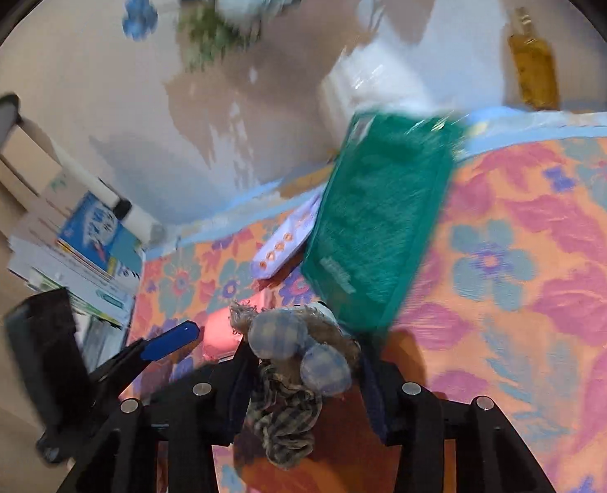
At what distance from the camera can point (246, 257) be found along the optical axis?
0.260 m

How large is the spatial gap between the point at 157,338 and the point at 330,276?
15.9 centimetres

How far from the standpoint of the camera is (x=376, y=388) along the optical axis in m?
0.073

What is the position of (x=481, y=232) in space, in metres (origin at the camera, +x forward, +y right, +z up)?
(0.137, 0.116, 0.012)

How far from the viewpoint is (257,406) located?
9.4 cm

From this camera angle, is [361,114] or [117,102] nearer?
[361,114]

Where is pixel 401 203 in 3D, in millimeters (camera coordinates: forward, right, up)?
(107, 44, 20)

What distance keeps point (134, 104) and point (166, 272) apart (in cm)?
25.9

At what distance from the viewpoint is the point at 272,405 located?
9.4 centimetres

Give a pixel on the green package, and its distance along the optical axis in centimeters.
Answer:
(378, 239), 11.9 centimeters

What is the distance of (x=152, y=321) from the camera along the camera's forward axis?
300 millimetres

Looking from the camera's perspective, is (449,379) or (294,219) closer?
(449,379)

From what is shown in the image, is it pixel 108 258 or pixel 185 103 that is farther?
pixel 108 258

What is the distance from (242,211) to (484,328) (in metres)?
0.300

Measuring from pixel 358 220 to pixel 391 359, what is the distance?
0.261 ft

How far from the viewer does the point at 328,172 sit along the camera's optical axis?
287mm

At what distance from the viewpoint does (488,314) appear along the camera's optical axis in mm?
109

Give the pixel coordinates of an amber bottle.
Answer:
(535, 61)

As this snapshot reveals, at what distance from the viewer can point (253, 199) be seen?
340 millimetres

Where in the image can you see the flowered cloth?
(526, 313)

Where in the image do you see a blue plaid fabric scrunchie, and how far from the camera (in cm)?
[325,370], 8.4 cm
